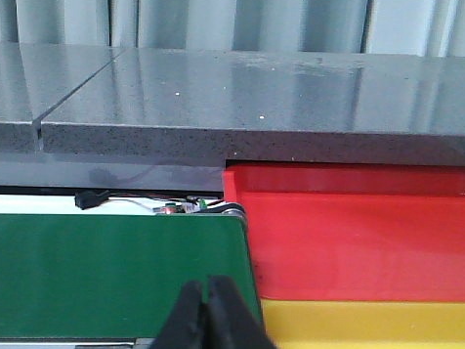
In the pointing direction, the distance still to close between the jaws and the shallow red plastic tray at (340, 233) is 37.3 cm.
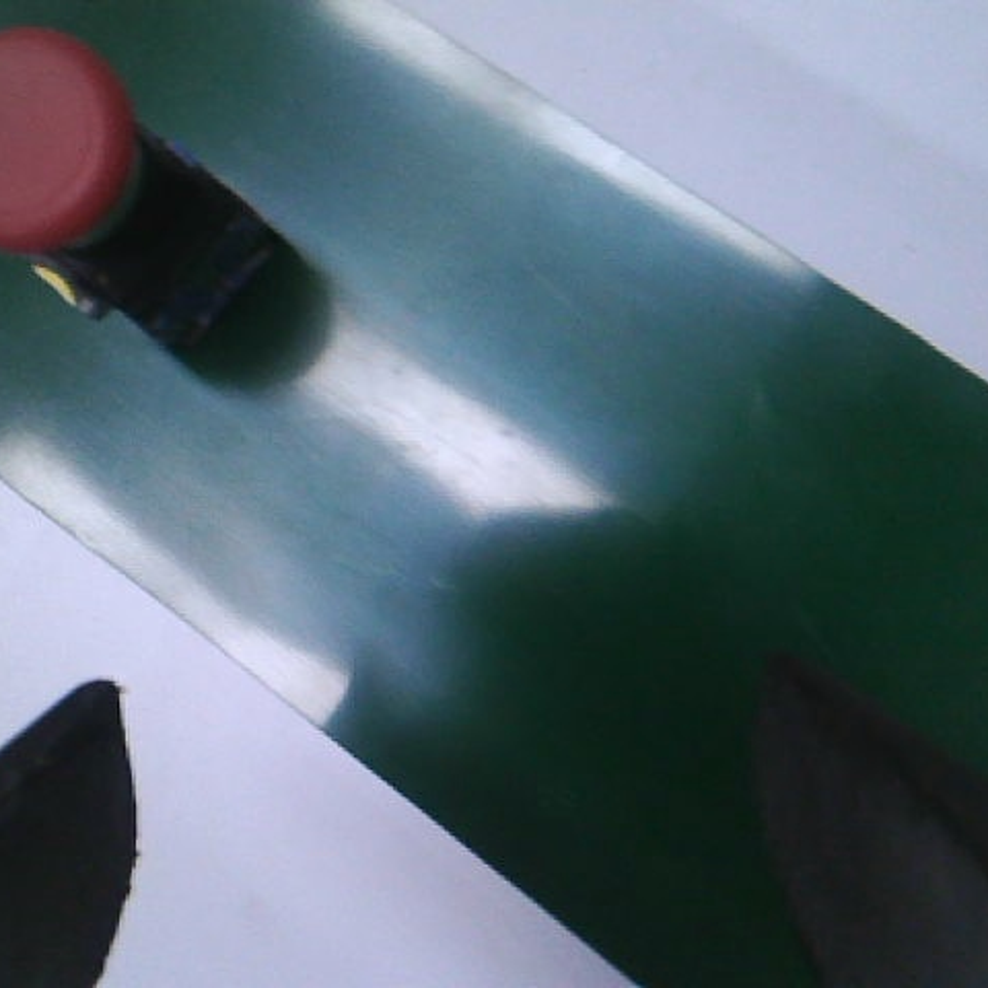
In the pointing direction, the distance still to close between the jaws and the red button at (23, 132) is 4.5 cm.
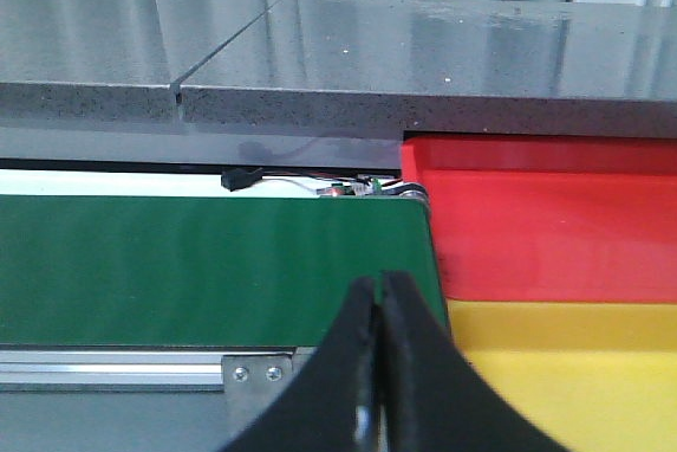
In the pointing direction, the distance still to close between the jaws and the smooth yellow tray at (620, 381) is 18.7 cm.
